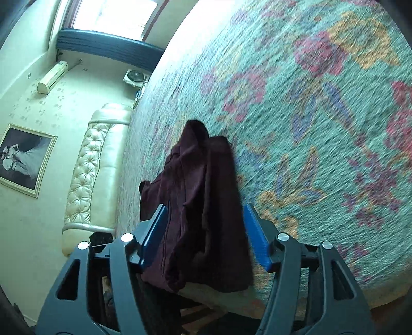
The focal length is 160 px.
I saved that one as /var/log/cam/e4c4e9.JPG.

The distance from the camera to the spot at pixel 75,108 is 6.3 ft.
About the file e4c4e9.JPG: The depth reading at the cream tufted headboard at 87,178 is 4.7 ft.
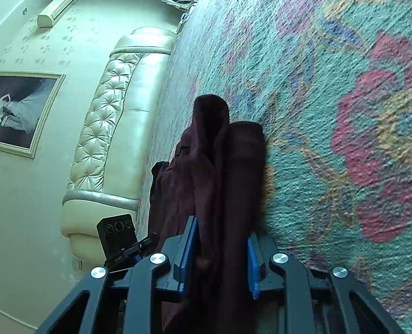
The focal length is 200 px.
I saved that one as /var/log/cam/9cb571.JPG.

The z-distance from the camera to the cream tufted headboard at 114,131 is 4.7 ft.
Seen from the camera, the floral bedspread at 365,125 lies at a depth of 0.2 ft.
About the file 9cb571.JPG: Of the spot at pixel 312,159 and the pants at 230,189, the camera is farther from the pants at 230,189.
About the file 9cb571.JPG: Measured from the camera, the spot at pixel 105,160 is 4.5 ft away.
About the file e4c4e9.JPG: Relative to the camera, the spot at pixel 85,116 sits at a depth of 6.5 ft.
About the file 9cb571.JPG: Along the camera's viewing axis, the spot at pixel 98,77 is 5.9 ft out.
